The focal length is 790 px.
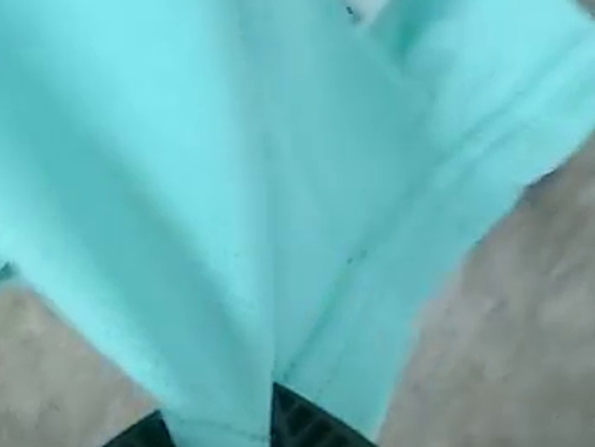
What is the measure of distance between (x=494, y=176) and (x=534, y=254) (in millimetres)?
43

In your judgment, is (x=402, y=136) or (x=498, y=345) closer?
(x=402, y=136)

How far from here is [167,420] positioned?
119 mm

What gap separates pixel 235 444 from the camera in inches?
4.65

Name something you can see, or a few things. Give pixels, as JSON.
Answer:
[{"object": "teal shirt", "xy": [169, 150]}]

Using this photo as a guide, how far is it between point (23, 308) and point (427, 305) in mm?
120

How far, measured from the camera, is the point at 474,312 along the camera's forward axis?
0.243 m

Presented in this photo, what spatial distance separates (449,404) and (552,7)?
0.404 feet

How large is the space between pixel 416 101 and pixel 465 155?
0.062ft

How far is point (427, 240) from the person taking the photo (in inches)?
8.03

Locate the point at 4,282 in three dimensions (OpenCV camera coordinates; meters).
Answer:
(-0.085, 0.017, 0.227)

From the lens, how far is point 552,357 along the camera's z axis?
250mm

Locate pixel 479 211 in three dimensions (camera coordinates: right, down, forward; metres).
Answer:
(0.048, -0.003, 0.209)

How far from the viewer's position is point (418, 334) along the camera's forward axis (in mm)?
244

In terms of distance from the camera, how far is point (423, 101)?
0.671 ft

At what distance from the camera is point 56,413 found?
242mm
